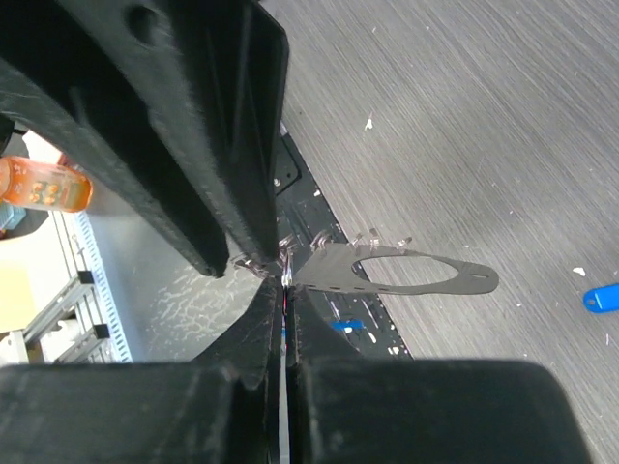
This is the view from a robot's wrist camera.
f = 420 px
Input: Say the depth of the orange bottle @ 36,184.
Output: 726 mm
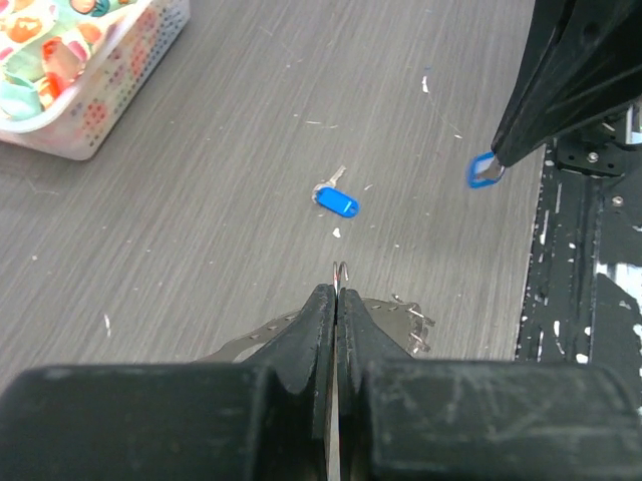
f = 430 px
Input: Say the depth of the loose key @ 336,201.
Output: 461 mm
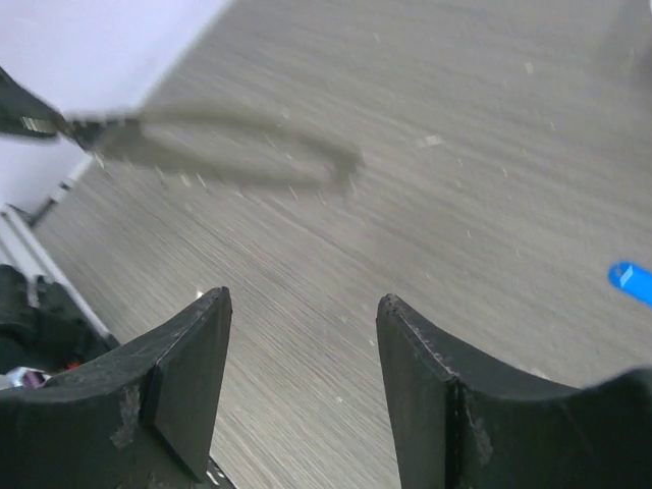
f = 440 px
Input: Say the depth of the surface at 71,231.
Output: 592 mm
